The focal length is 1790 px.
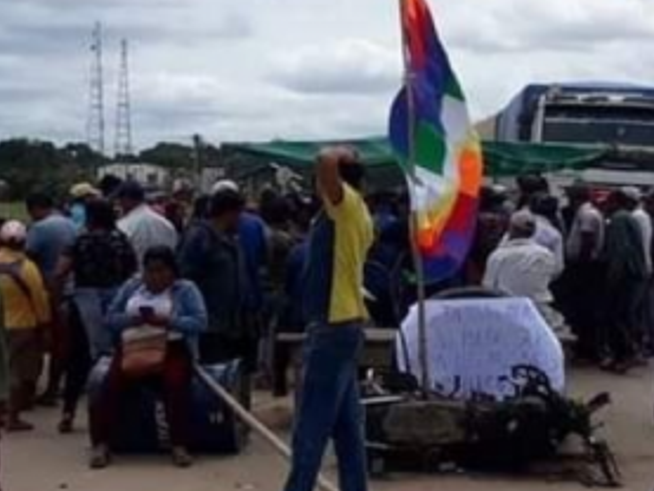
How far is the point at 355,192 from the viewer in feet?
29.4

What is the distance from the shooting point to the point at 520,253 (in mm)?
14033

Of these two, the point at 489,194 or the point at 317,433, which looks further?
the point at 489,194

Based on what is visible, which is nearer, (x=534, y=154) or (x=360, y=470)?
(x=360, y=470)

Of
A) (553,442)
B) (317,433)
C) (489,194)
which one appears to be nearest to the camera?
(317,433)

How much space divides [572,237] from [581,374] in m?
1.36

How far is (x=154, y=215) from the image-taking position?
14.1 metres

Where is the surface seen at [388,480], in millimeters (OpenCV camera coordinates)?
(366, 1402, 10734)

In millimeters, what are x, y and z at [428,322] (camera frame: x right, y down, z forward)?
(683, 516, 12077)

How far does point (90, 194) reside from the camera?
14.2 metres

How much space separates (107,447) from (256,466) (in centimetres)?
97

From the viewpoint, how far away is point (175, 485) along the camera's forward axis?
421 inches

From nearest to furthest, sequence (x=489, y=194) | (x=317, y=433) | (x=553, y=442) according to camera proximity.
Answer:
(x=317, y=433)
(x=553, y=442)
(x=489, y=194)

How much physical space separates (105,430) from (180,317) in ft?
2.88

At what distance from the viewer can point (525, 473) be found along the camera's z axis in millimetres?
11003

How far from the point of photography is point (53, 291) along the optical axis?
43.9 feet

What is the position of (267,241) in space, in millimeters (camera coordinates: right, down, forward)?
(-482, -29, 14649)

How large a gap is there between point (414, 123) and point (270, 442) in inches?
88.6

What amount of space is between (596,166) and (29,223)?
524 inches

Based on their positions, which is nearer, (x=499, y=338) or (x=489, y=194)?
(x=499, y=338)

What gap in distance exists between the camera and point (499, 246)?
1490cm

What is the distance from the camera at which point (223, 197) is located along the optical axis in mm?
12845

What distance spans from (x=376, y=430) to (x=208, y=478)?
107 centimetres
